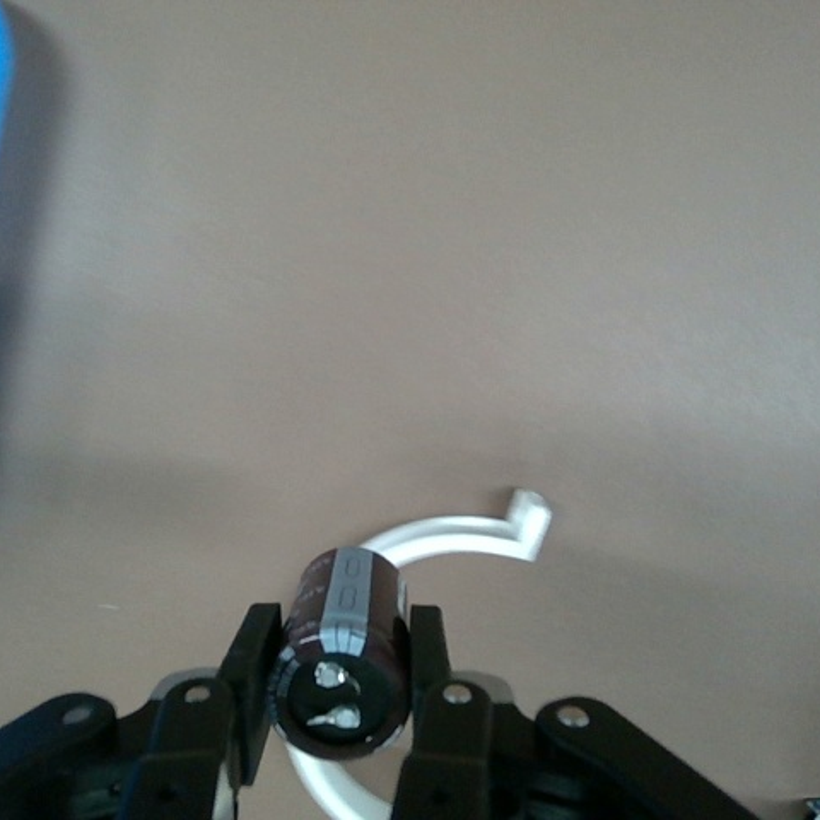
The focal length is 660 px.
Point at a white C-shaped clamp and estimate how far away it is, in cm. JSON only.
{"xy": [513, 537], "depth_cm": 29.1}
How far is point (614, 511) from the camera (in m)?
0.313
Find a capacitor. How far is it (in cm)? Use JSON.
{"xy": [339, 684], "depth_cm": 12.9}
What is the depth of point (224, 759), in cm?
9.4
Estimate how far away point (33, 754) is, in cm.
9.9
